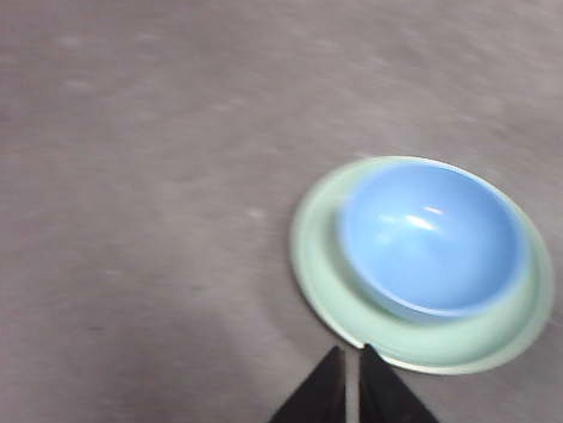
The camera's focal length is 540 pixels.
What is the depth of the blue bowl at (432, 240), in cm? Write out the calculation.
True size ~ 13.6 cm
Opposite edges: (391, 165), (473, 313)
Apparent size = sqrt((473 - 391)**2 + (313 - 165)**2) = 169 px
Distance from the camera = focal length * true size / apparent size = 540 * 13.6 / 169 = 43.5 cm
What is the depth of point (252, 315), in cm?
40.4
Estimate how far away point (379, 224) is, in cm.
44.6
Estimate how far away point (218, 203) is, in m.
0.464
